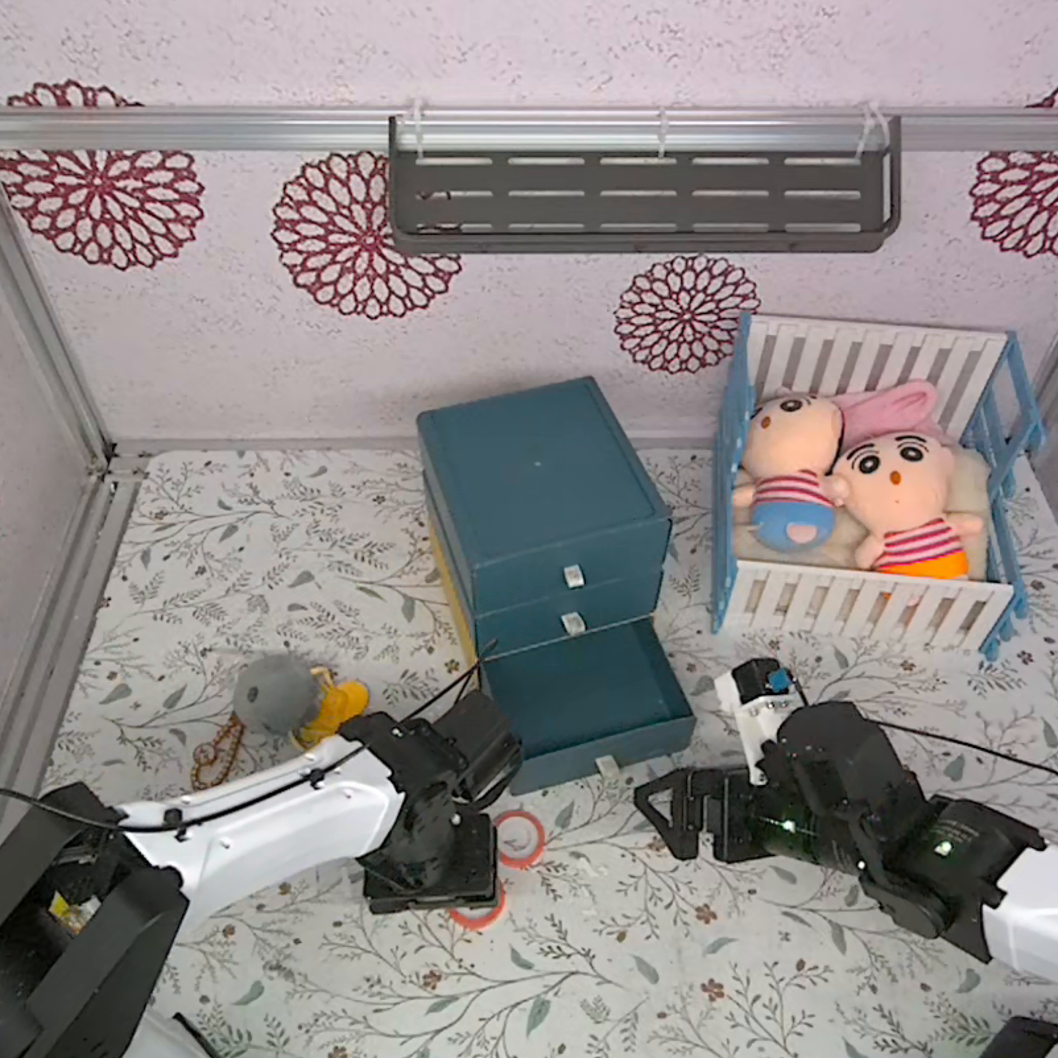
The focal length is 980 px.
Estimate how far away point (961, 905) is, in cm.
57.2
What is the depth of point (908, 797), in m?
0.63
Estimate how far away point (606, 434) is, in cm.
94.3
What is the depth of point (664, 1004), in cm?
82.3
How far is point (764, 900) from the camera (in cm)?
88.2
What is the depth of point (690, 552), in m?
1.14
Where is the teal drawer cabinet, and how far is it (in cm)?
(554, 525), 86.9 cm
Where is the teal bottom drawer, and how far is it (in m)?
(612, 677), 1.022 m
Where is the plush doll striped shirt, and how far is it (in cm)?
(895, 486), 100.7 cm
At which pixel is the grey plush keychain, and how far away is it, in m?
(275, 695), 0.929 m
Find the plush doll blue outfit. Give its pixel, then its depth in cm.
(793, 443), 104.7 cm
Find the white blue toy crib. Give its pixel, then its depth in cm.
(983, 388), 110.3 cm
